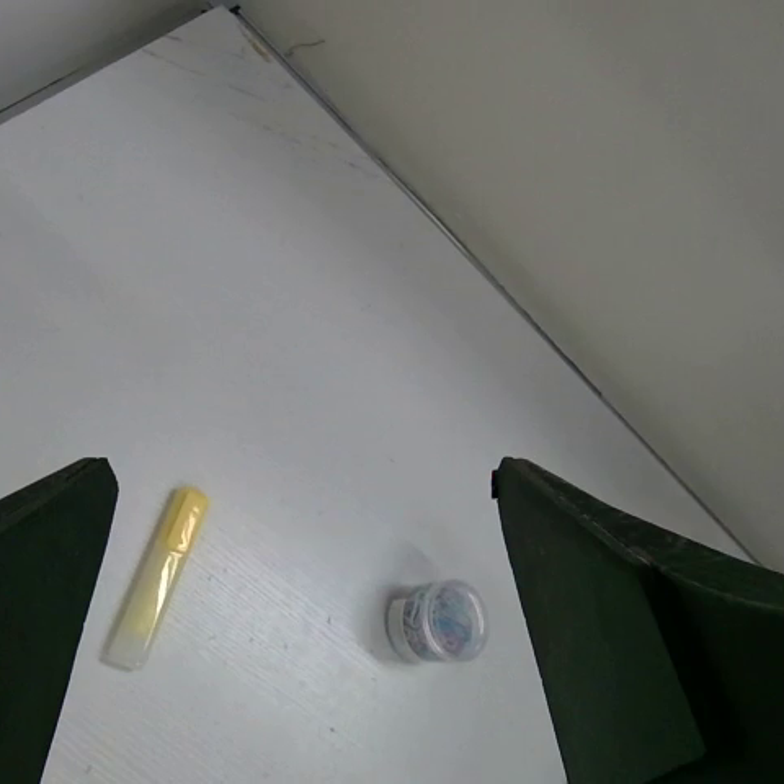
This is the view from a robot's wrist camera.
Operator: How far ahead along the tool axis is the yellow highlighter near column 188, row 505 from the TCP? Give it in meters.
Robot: ~0.134 m
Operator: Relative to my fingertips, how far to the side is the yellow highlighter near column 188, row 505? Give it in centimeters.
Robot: 8.8 cm left
